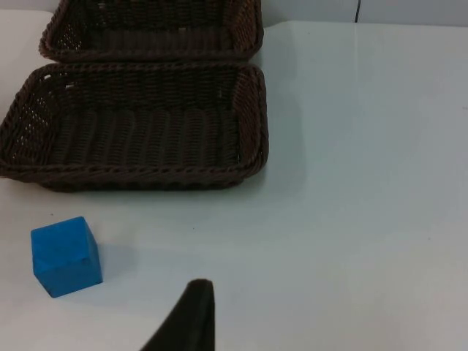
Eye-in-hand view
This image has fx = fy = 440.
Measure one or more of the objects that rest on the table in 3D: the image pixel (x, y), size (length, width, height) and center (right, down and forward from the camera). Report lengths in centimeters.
- blue cube: [66, 260], [5.3, 4.8, 5.0], [-15.7, 8.0, 42.8] cm

